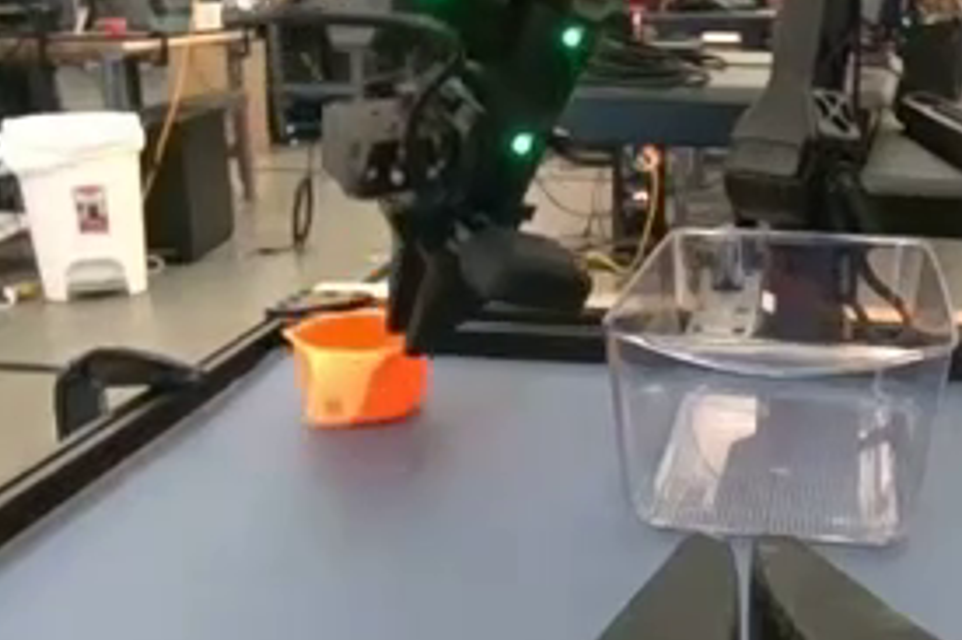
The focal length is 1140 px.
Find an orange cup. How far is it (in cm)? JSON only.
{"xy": [362, 379], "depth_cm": 65.9}
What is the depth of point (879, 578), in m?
0.51
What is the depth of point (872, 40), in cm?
71.0
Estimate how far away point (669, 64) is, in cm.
122.5
